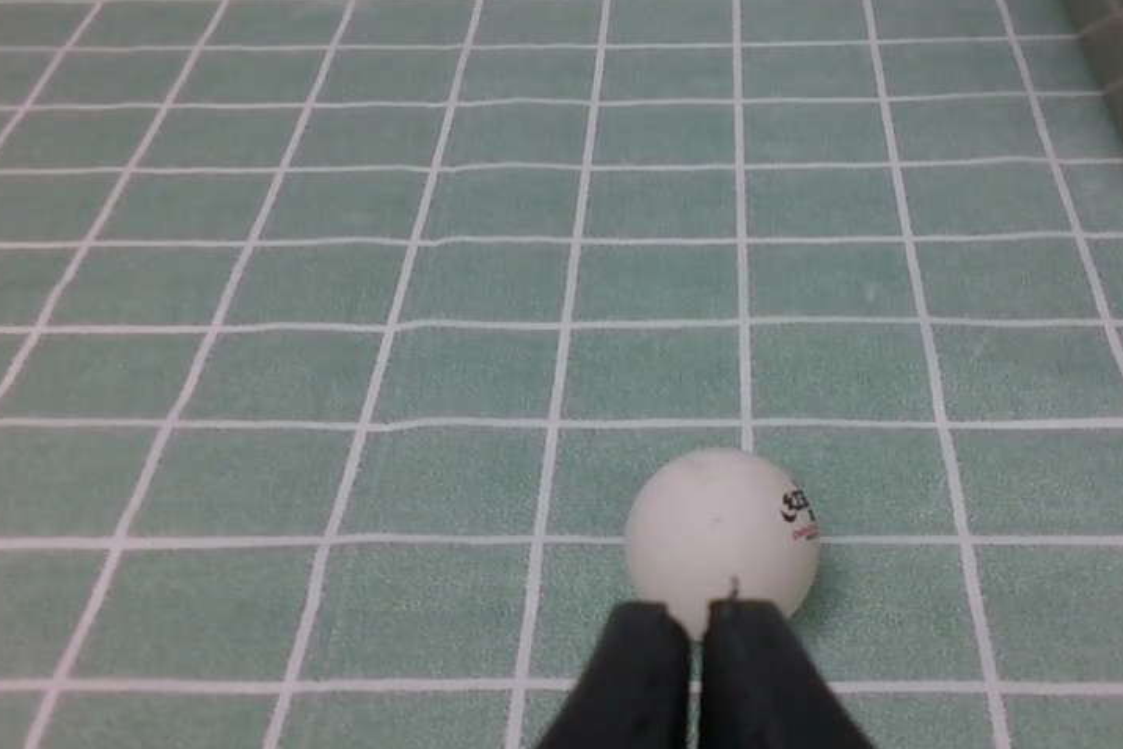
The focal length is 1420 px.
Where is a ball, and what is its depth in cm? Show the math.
Location: (723, 517)
Edge pixels: (627, 564), (814, 514)
Span in the image = sqrt((814 - 627)^2 + (564 - 514)^2) = 194 px
True span ≈ 3.8 cm
Distance = focal length * true span / span in the image = 1420 * 3.8 / 194 = 27.8 cm
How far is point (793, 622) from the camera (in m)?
0.29
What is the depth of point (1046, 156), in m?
0.42
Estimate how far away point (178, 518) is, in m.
0.31
